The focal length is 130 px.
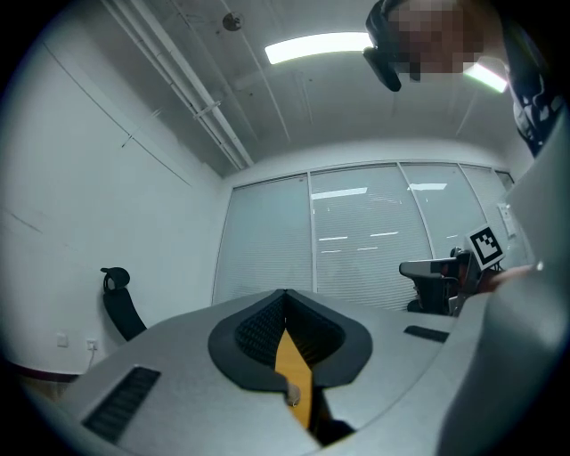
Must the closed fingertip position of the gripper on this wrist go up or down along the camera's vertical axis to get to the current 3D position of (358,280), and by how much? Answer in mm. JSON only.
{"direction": "down", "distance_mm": 411}

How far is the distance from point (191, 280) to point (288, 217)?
1.327 meters

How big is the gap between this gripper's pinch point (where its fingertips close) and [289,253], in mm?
1197

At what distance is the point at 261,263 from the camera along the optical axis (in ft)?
4.371

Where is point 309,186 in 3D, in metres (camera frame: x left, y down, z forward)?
(-0.304, -0.449, 1.521)

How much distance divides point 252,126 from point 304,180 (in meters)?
1.657

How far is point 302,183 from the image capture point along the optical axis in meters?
1.585

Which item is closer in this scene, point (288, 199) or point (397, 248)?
point (397, 248)

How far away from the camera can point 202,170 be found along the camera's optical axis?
1.715 metres

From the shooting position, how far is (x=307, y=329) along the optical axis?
0.244 feet

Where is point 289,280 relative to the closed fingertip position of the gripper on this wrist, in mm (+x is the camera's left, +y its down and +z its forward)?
(-43, 455, 1069)

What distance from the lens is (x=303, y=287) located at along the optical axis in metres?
1.116

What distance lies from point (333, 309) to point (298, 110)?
8.855ft

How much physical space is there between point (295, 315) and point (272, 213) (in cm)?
147.3

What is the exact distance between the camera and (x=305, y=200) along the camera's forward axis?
146.7 centimetres

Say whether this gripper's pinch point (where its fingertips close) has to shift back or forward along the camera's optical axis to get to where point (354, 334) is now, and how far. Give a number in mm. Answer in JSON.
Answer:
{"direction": "back", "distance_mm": 65}

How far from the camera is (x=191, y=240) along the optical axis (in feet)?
4.621

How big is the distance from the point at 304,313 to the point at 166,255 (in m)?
1.578

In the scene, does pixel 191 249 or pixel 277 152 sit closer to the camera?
pixel 191 249

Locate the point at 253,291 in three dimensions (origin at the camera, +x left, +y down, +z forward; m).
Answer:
(0.297, 0.661, 1.230)

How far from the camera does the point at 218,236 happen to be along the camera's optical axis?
1.627 meters

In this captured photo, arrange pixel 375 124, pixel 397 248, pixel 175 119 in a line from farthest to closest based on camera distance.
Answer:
1. pixel 375 124
2. pixel 175 119
3. pixel 397 248

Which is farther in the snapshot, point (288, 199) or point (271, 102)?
point (271, 102)

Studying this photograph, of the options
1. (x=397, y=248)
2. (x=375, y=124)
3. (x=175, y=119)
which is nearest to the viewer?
(x=397, y=248)

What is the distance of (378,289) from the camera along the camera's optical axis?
0.906m

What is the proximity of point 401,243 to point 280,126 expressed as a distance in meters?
2.602

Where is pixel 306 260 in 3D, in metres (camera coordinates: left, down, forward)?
(-0.216, 0.330, 1.206)
